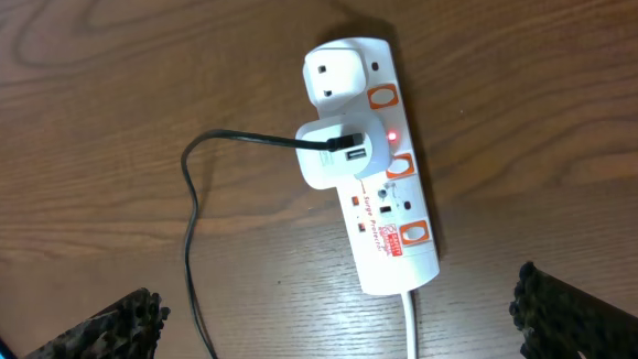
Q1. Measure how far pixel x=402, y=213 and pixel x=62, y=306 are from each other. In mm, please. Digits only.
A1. 459

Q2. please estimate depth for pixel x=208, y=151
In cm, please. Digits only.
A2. 35.5

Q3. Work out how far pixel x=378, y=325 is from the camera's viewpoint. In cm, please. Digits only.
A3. 32.9

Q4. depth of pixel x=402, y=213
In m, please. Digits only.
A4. 0.279

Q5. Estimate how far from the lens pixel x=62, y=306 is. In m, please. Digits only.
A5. 0.463

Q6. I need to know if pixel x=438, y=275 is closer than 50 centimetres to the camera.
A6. yes

